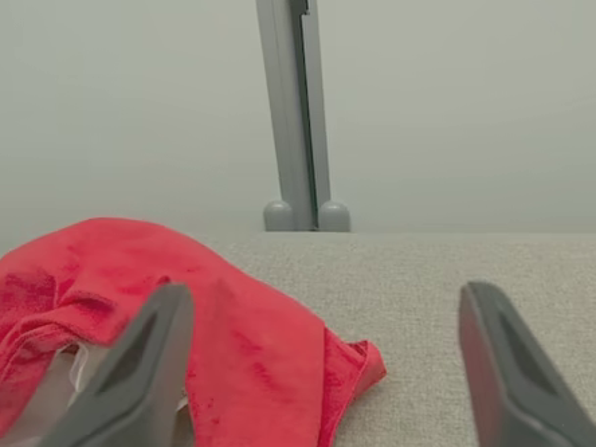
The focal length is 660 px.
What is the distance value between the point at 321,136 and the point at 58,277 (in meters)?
0.536

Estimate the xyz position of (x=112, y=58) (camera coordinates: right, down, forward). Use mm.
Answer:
(-224, -197, 801)

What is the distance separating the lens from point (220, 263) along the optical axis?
0.994 ft

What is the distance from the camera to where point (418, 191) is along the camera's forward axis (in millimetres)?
809

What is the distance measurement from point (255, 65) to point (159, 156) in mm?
180

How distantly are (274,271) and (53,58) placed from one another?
51.4 cm

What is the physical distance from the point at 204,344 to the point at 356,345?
10.2cm

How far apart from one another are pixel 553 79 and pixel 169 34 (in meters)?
0.434

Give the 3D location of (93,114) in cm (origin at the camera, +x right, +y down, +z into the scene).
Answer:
(-25.9, -13.6, 84.2)

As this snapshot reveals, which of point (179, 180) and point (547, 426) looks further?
point (179, 180)

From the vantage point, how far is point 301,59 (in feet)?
2.549

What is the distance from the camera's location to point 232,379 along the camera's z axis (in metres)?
0.269

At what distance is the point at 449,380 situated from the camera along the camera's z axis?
0.335 m

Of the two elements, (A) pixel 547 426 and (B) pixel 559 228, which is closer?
(A) pixel 547 426

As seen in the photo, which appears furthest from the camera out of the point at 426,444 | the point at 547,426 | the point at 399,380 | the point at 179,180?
the point at 179,180

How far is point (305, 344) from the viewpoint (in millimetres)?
308

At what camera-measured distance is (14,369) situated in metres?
0.277

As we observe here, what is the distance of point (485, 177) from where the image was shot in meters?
0.784

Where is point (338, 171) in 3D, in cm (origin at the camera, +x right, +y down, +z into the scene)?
(4.9, -6.4, 81.8)

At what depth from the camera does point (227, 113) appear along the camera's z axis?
2.653 ft

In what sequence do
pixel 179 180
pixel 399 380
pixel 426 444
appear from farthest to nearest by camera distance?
pixel 179 180 → pixel 399 380 → pixel 426 444

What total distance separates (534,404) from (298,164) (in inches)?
29.84

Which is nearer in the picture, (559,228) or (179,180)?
(559,228)
